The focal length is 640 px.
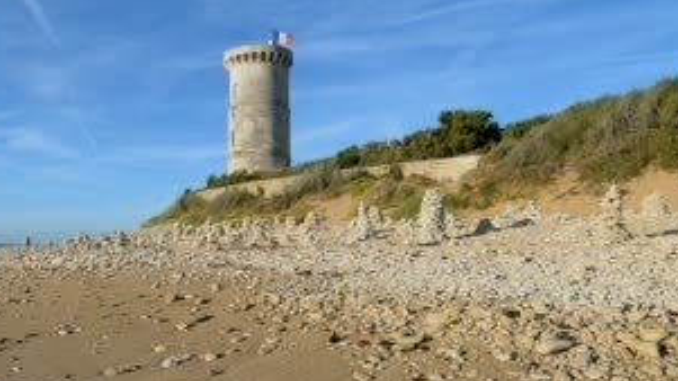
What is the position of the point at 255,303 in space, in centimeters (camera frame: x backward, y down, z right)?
(-808, 146, -109)

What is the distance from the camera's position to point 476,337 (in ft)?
19.5

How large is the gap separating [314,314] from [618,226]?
7053mm

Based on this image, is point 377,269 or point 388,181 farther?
point 388,181

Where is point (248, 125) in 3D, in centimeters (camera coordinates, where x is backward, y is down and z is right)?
(-4510, -459, -655)

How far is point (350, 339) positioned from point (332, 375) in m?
0.88

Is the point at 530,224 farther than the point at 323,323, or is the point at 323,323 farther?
the point at 530,224

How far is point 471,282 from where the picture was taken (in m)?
8.49

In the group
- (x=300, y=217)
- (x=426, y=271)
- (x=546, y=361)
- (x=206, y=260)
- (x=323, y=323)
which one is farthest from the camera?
(x=300, y=217)

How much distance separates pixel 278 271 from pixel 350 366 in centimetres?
597

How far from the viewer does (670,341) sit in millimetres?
5473

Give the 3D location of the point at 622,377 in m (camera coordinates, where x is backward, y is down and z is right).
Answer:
(-4.91, 1.34, 1.96)

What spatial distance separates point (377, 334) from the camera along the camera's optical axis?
20.6 ft

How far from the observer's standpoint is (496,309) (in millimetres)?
6656

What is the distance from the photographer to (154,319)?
7707 millimetres

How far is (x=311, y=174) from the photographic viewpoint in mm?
33447

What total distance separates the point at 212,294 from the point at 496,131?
89.8 ft

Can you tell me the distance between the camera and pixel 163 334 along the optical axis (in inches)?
273

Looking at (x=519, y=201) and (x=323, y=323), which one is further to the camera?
(x=519, y=201)

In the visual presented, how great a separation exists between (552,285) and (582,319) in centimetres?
175

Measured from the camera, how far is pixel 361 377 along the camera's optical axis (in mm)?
5164

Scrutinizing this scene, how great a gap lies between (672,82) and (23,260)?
22.7 meters

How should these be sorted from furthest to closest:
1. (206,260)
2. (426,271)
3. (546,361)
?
1. (206,260)
2. (426,271)
3. (546,361)
